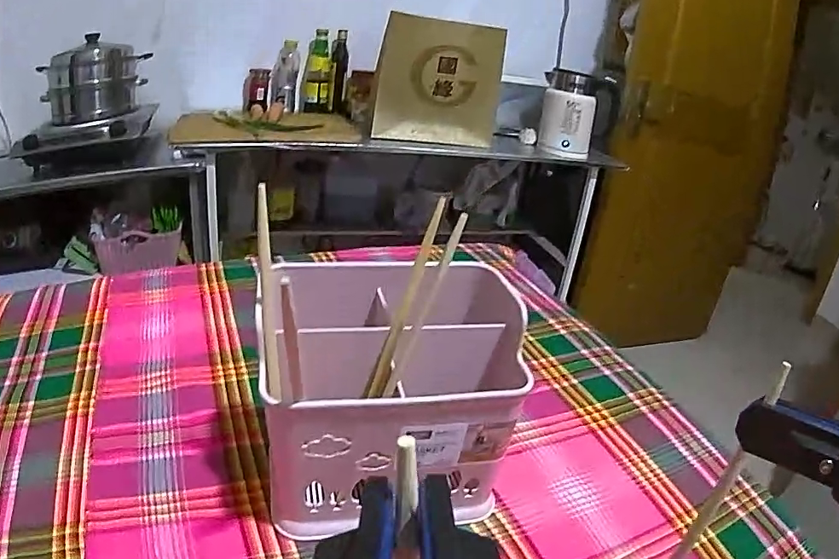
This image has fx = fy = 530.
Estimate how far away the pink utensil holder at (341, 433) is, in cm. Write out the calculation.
Physical size ≈ 13.5 cm
Opposite edges: (263, 401), (524, 399)
Size in pixels = √((524 - 263)² + (401 - 399)²) = 261 px
Depth = focal length · physical size / size in pixels = 530 · 13.5 / 261 = 27.4 cm
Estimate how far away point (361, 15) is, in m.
1.307
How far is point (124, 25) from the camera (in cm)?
111.3
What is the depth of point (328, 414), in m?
0.256
